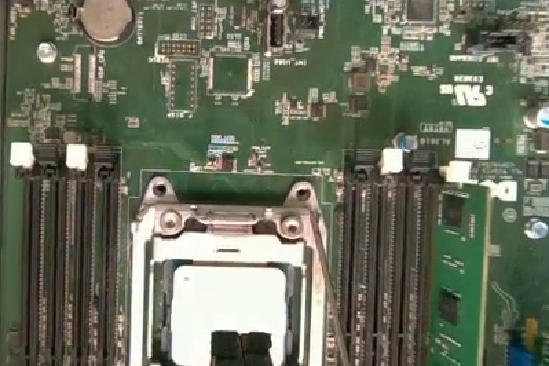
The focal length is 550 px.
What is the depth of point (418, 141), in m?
0.214
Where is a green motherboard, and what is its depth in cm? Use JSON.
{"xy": [229, 14], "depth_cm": 21.4}
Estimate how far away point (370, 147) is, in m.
0.213
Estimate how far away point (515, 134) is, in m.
0.214
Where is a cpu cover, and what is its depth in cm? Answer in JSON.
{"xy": [222, 218], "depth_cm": 20.8}
